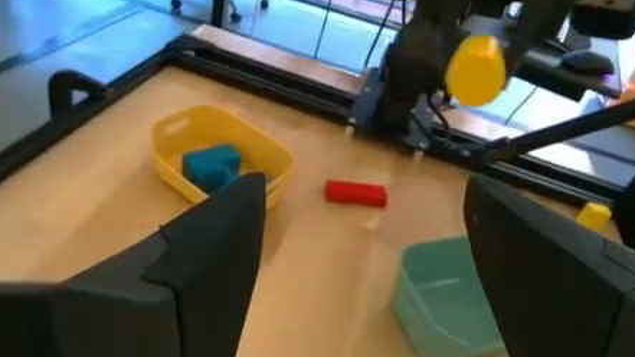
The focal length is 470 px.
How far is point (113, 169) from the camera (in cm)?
52.6
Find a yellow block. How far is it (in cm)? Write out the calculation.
Pixel: (475, 74)
Edges: (475, 36), (475, 105)
Span in pixels = 105 - 36 = 69 px
Actual span: about 5.0 cm
Depth = focal length * actual span / span in pixels = 470 * 5.0 / 69 = 34.1 cm
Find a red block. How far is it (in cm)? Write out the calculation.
Pixel: (341, 190)
Edges: (326, 190), (386, 197)
Span in pixels = sqrt((386 - 326)^2 + (197 - 190)^2) = 60 px
Actual span: about 7.4 cm
Depth = focal length * actual span / span in pixels = 470 * 7.4 / 60 = 58.0 cm
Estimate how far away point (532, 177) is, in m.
0.67
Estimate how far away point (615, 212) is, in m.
0.66
